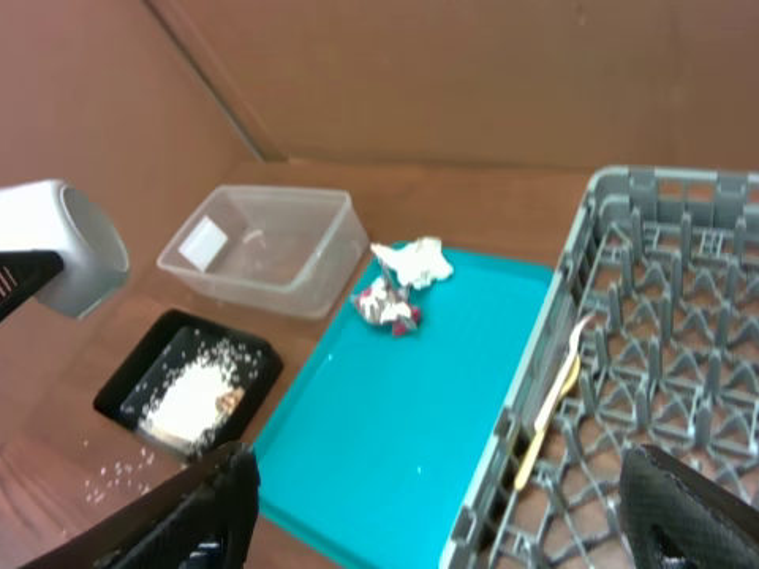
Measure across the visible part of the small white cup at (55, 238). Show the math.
Real span ≈ 11.3 cm
Endpoints: (9, 187), (107, 296)
Apparent span = √((107 - 9)² + (296 - 187)²) = 147 px
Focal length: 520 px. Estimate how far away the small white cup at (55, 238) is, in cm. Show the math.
Depth = focal length · real span / apparent span = 520 · 11.3 / 147 = 40.0 cm
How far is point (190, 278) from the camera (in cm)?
83.9
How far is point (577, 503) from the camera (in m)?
0.487
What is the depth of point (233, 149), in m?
1.154
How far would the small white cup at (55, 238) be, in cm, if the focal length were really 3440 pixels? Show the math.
Depth = focal length · real span / apparent span = 3440 · 11.3 / 147 = 264.4 cm
